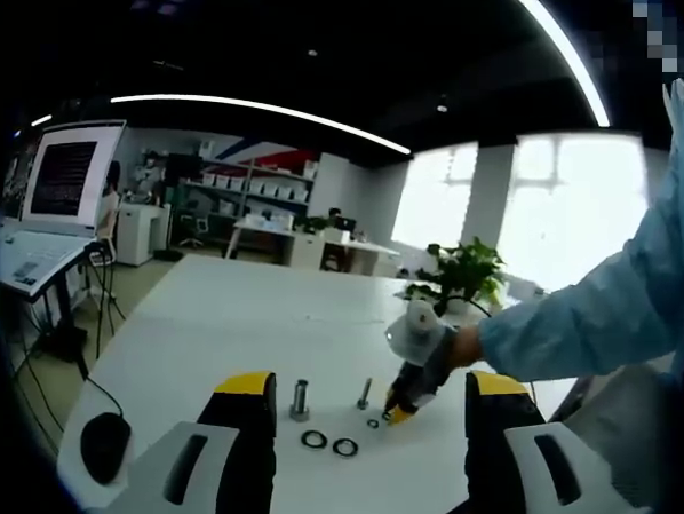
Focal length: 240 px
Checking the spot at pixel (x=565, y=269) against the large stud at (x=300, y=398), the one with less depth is the large stud at (x=300, y=398).
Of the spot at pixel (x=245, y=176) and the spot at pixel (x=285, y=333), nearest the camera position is the spot at pixel (x=285, y=333).
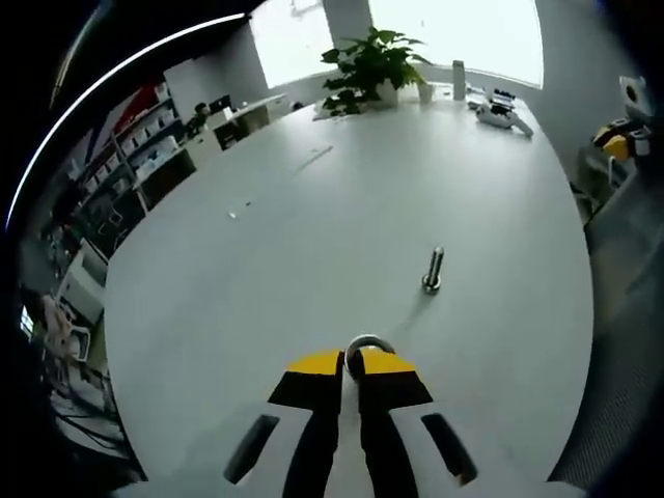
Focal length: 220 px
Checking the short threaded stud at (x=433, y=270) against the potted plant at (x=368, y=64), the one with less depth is the short threaded stud.
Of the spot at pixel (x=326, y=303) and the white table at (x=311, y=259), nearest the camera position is the spot at pixel (x=326, y=303).
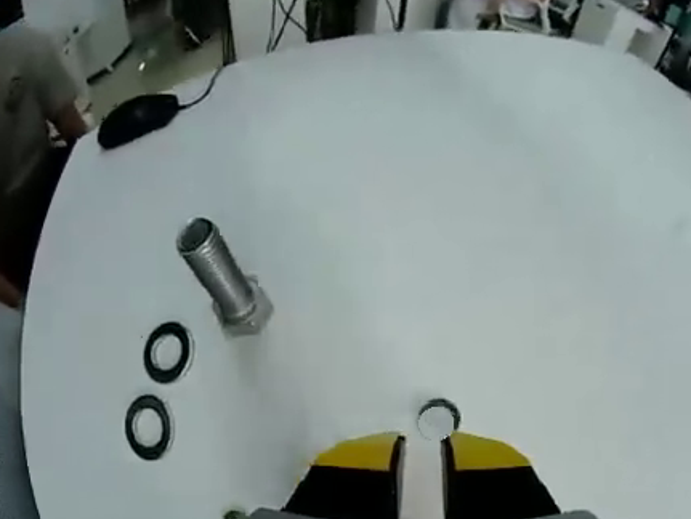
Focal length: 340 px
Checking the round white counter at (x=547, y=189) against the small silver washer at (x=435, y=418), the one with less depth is the small silver washer.
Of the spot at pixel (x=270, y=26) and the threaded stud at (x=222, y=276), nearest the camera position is the threaded stud at (x=222, y=276).
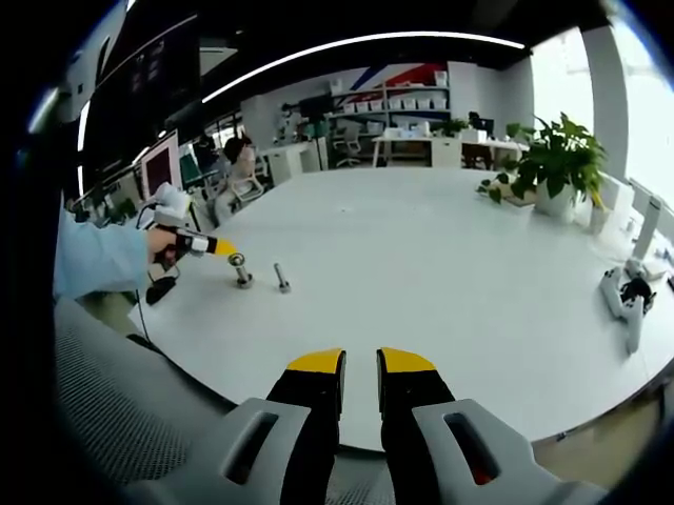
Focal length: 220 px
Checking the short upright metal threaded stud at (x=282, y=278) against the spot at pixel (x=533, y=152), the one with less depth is the short upright metal threaded stud at (x=282, y=278).
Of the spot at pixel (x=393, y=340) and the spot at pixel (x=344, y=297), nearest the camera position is the spot at pixel (x=393, y=340).
